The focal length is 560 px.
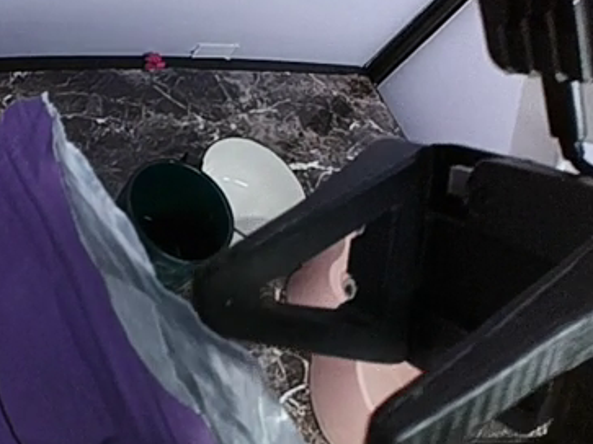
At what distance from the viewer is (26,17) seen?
458mm

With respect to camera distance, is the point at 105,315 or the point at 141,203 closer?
the point at 105,315

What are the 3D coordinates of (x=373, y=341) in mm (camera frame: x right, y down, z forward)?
(23, 34, 159)

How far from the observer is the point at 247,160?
0.523 meters

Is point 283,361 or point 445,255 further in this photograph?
point 283,361

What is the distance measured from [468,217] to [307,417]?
38.2cm

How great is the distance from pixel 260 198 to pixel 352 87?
0.372 metres

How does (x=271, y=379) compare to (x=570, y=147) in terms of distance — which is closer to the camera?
(x=570, y=147)

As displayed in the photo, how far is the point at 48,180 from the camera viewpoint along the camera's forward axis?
105 mm

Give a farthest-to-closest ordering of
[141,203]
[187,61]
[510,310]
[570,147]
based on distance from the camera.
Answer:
[187,61] → [141,203] → [570,147] → [510,310]

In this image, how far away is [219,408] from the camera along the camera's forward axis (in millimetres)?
110

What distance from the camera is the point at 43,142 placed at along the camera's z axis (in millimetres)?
107

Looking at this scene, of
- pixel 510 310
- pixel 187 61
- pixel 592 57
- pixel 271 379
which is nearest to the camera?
pixel 510 310

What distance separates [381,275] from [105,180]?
0.378 metres

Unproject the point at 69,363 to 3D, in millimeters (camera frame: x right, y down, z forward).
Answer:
(-44, 28, 101)

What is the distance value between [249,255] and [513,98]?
2.563 feet

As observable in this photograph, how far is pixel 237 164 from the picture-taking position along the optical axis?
519mm

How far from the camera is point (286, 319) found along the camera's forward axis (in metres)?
0.136

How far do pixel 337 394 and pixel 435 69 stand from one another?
595mm

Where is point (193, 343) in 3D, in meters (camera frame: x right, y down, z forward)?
(-0.021, 0.025, 0.113)

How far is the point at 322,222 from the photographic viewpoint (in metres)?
0.134

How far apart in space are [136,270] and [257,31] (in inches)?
24.66

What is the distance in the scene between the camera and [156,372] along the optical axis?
0.097 m
